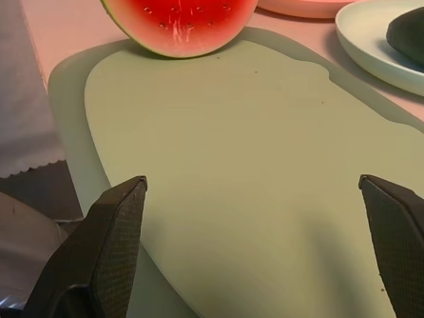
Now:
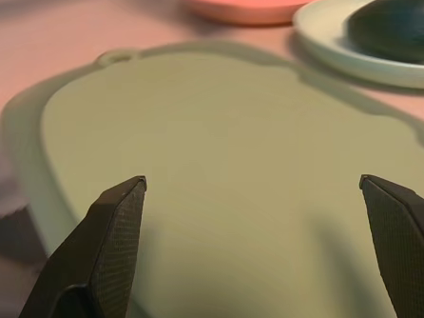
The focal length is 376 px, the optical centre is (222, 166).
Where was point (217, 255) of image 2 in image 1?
[225, 230]
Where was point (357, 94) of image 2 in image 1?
[384, 100]
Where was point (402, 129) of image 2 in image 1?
[420, 141]
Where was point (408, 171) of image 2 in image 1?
[416, 181]
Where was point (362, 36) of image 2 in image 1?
[400, 43]
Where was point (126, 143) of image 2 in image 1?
[159, 118]
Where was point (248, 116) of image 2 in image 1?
[275, 108]
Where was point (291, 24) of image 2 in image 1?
[333, 21]
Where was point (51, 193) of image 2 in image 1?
[87, 154]
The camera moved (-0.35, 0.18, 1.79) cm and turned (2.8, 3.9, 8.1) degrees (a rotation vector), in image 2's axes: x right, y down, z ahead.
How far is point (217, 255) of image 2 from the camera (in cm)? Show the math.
Same point in image 1: (225, 230)
Lens distortion: small
Corrected for the turn = (225, 230) rotated by (-2.8, -3.9, -8.1) degrees = (210, 250)
Parallax in x = 210 − 217 = -7 px, too small to triangulate
Depth ≈ 16.5 cm
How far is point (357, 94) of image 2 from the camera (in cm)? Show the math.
Same point in image 1: (384, 100)
Lens distortion: small
Corrected for the turn = (384, 100) rotated by (-2.8, -3.9, -8.1) degrees = (344, 101)
Parallax in x = 344 − 357 = -13 px
Pixels from centre = 344 − 222 = 122 px
Depth = (focal length × move right − pixels from centre × move ahead) ÷ parallax = (376 × (-0.35) − 122 × 1.79) ÷ (-13) = (-131.6 − 218.38) ÷ (-13) = -349.98 ÷ (-13) = 26.9 cm
